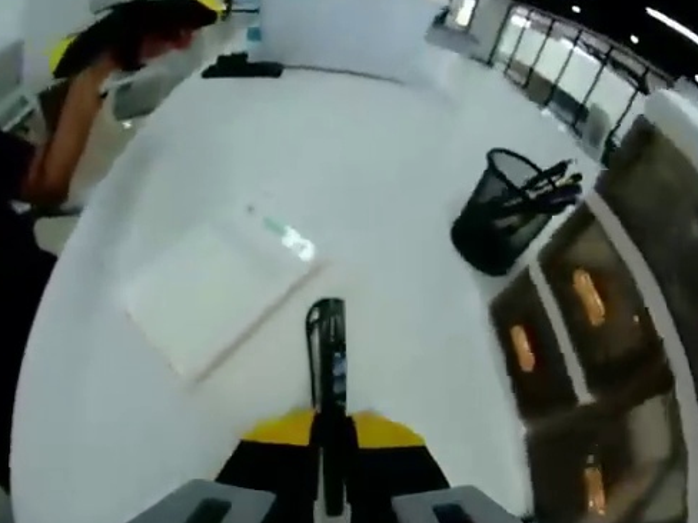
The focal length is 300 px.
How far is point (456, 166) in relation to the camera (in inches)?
15.72

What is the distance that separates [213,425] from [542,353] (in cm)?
22.0

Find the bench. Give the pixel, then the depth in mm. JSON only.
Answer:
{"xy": [361, 190], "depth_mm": 315}

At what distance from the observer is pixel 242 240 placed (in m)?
0.238

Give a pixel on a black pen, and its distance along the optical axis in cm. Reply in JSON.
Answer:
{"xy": [326, 347], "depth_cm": 12.0}

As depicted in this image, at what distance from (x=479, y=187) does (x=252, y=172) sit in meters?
0.230

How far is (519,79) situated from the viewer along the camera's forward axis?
12.146ft

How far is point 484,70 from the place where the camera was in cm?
116.5

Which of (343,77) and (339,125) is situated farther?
(343,77)

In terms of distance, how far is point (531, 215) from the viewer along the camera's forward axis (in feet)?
0.724

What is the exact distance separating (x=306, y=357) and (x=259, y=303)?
5.2cm

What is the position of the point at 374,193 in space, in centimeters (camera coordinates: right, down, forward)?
(2.7, -7.2, 31.5)

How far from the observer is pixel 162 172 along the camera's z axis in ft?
0.923

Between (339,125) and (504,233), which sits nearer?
(504,233)

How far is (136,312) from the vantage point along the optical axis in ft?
0.566

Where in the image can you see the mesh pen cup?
(501, 222)

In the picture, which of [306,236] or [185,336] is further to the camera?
[306,236]

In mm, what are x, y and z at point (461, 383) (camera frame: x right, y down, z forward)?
(84, 90, 201)

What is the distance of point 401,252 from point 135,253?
0.776 ft

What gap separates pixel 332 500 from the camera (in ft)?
0.339
